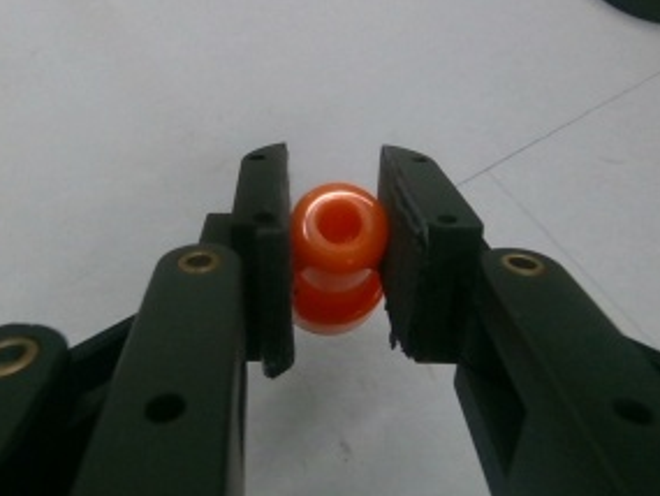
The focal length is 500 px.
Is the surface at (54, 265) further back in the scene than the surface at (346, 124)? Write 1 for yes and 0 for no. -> 0
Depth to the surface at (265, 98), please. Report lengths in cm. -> 18.8 cm.
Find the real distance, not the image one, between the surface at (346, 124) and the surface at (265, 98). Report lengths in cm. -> 3.3 cm.
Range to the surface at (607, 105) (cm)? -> 19.8 cm.
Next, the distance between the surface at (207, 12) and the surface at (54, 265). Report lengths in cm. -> 12.5 cm.
